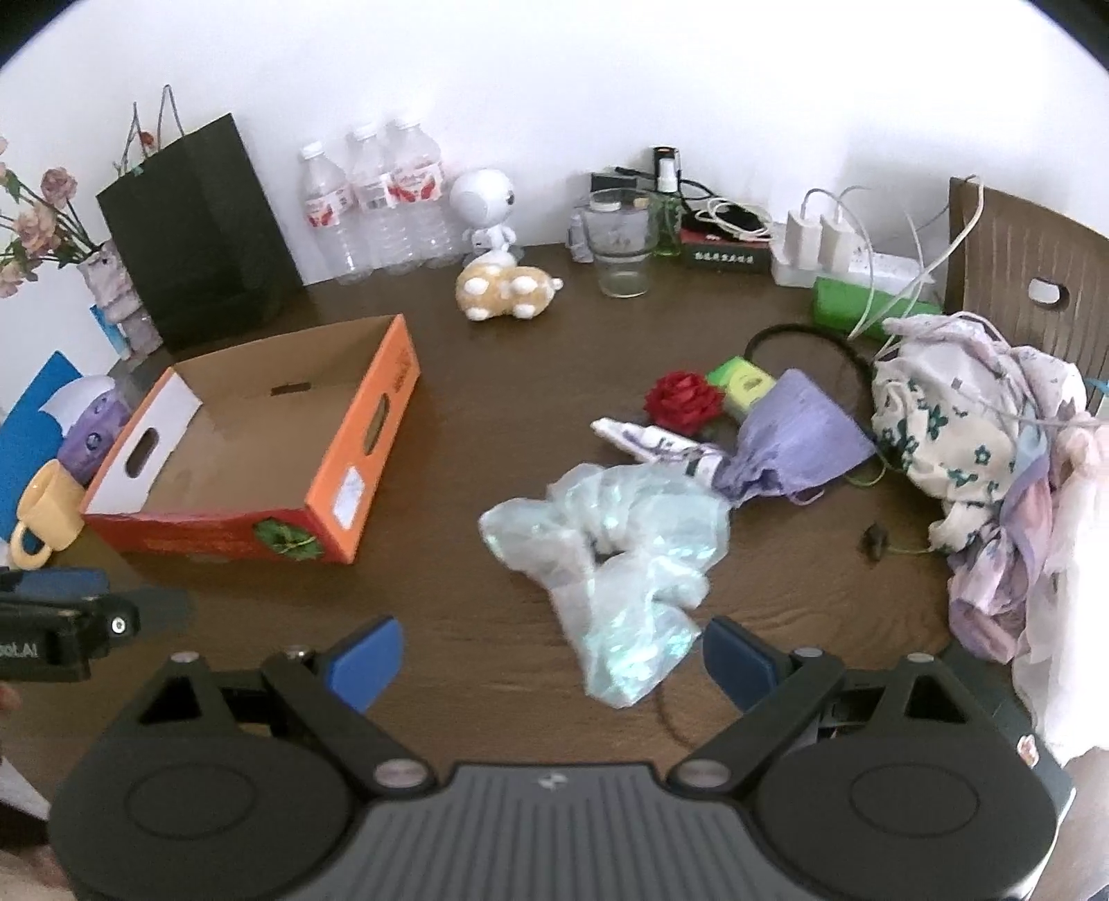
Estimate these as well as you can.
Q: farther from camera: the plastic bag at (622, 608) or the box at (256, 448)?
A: box
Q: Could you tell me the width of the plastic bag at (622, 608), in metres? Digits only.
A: 0.118
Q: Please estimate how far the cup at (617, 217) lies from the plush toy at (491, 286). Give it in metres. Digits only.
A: 0.151
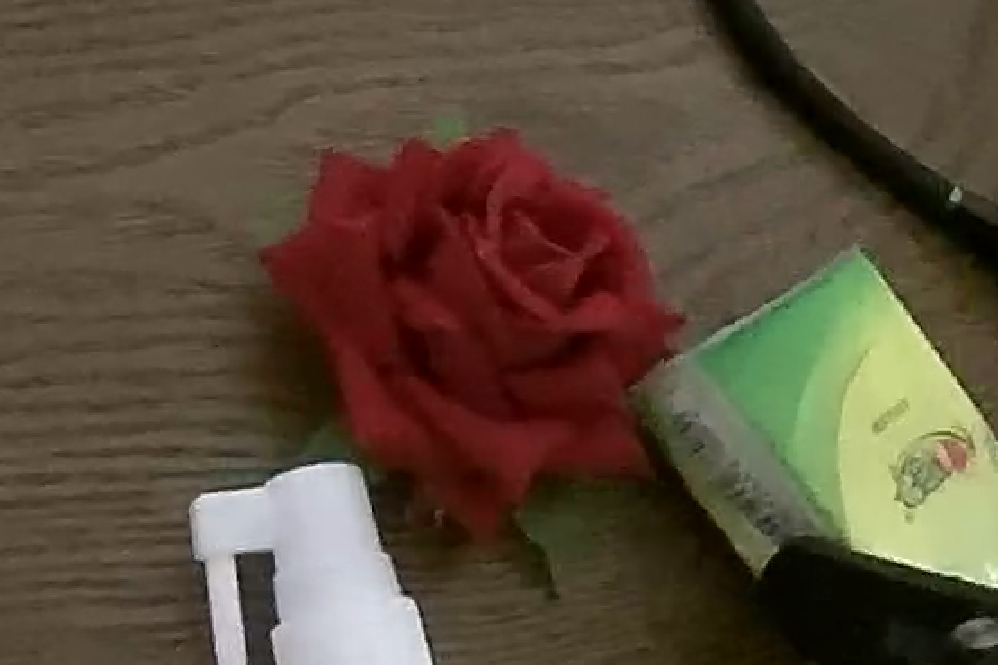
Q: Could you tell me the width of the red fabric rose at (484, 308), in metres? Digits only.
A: 0.049
